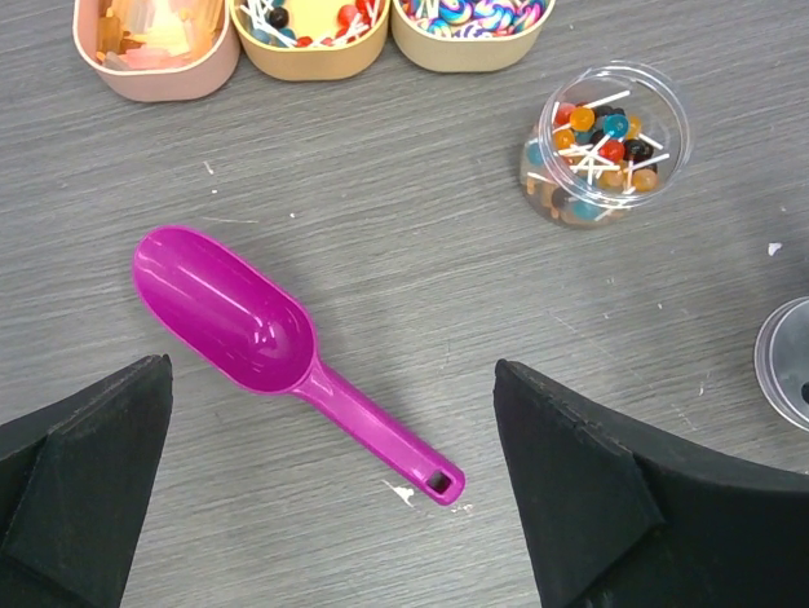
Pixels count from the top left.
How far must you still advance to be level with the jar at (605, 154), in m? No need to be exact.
Looking down the gripper's axis, the fingertips are behind the jar at (605, 154) by 0.20 metres.

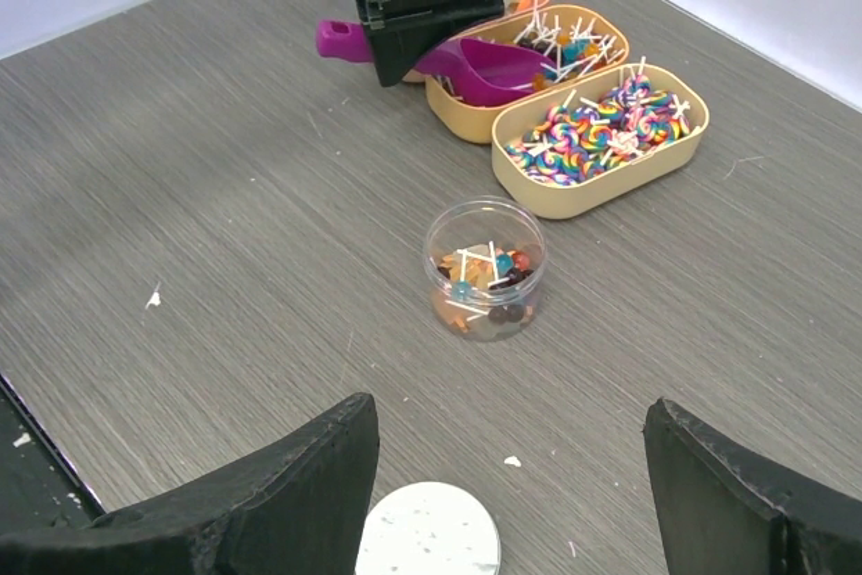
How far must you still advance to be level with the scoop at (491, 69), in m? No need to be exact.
Looking down the gripper's axis, the fingertips are behind the scoop at (491, 69) by 0.43 metres.

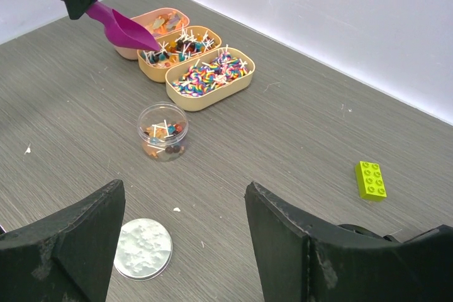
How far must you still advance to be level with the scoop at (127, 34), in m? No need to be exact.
Looking down the gripper's axis, the fingertips are behind the scoop at (127, 34) by 0.37 metres.

